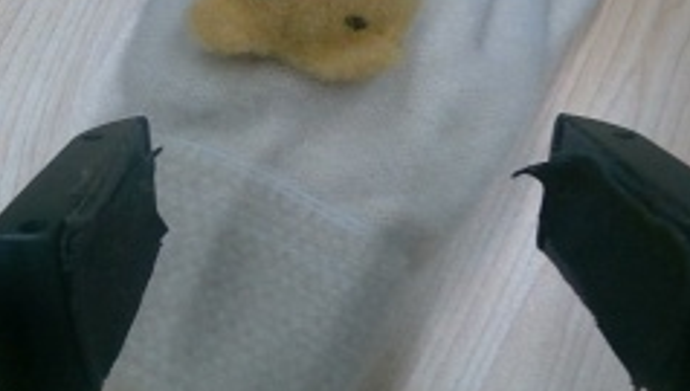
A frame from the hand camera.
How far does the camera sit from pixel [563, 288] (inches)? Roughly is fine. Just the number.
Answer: 7
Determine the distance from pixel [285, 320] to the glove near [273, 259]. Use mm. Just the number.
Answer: 12
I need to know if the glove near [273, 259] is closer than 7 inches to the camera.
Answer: yes
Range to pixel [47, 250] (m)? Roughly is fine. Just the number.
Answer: 0.07
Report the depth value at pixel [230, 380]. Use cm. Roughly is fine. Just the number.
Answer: 12
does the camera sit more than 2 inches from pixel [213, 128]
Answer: yes
